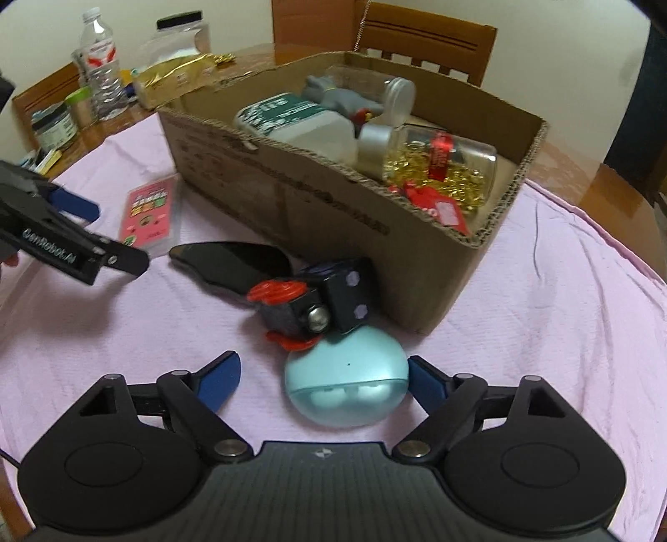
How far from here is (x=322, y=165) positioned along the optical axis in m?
0.126

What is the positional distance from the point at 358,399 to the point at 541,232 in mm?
220

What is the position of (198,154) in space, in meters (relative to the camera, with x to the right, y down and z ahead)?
(-0.089, -0.094, 0.196)

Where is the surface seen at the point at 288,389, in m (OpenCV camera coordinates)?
(-0.016, 0.049, 0.139)

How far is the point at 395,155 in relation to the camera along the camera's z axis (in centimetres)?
18.7

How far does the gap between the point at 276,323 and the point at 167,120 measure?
18.3 centimetres

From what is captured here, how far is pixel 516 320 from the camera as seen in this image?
0.173 m

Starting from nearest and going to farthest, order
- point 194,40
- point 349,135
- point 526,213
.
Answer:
point 349,135 → point 526,213 → point 194,40

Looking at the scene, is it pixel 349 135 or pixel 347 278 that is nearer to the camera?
pixel 347 278

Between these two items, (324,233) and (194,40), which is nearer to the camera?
(324,233)

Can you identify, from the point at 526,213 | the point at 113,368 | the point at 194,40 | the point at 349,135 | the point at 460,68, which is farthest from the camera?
the point at 460,68

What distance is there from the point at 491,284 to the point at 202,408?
19.1cm

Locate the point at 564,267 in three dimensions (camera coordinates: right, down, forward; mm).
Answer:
(198, -15, 197)

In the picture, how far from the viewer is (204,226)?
0.719ft

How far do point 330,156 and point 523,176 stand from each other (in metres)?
0.134

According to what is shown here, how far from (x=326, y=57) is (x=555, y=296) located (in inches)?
13.37

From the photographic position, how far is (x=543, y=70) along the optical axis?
3.672ft

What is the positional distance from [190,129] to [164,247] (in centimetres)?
8.7

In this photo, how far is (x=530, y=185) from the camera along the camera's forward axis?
26.0 centimetres

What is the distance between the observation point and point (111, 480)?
38 millimetres

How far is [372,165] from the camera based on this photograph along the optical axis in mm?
195

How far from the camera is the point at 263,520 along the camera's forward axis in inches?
1.47

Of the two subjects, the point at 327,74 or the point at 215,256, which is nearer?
the point at 215,256
